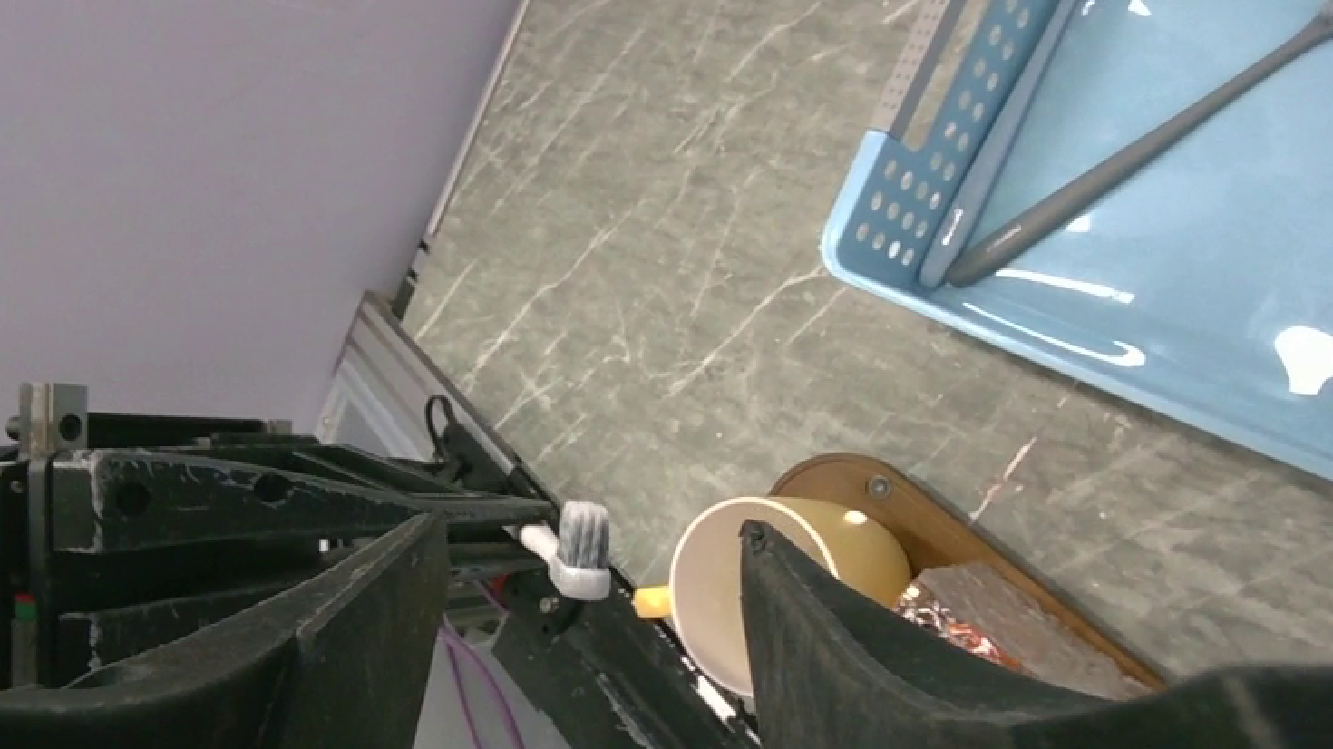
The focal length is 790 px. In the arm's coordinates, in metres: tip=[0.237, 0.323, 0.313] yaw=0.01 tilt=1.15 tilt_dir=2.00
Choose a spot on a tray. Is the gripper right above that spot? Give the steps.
Tray: at (1190, 300)
Spot straight below the gripper: (1044, 526)
Offset right in the image ≈ 0.064 m
Offset up in the image ≈ 0.095 m
Image right, in the arm's axes = (cos(yaw), sin(yaw)) = (cos(0.01), sin(0.01)) = (1.000, 0.010)
Image up, in the arm's axes = (-sin(yaw), cos(yaw)) = (-0.010, 1.000)
Move = offset right × image right + offset up × image up = 0.064 × (1.000, 0.010) + 0.095 × (-0.010, 1.000) = (0.063, 0.096) m
New position = tip + move = (0.237, 0.323) + (0.063, 0.096) = (0.300, 0.419) m
Distance to move = √(0.063² + 0.096²) = 0.115 m
Lined up (within 0.02 m)? 0.115 ≥ 0.02, so no
